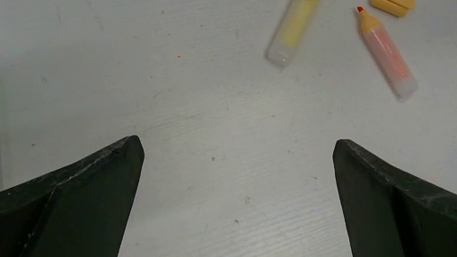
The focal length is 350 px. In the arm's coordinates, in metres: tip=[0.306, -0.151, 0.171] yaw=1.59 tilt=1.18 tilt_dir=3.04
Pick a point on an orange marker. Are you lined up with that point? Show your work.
Orange marker: at (380, 44)
Spot straight below the gripper: (191, 176)
Offset right in the image ≈ 0.182 m
Offset up in the image ≈ 0.136 m
Image right, in the arm's axes = (cos(yaw), sin(yaw)) = (cos(1.59), sin(1.59)) = (-0.019, 1.000)
Image up, in the arm's axes = (-sin(yaw), cos(yaw)) = (-1.000, -0.019)
Move = offset right · image right + offset up · image up = 0.182 · (-0.019, 1.000) + 0.136 · (-1.000, -0.019) = (-0.139, 0.179) m
New position = tip + move = (0.306, -0.151) + (-0.139, 0.179) = (0.167, 0.028) m
Distance to move = √((-0.139)² + 0.179²) = 0.227 m
Lined up (within 0.02 m)? 0.227 ≥ 0.02, so no
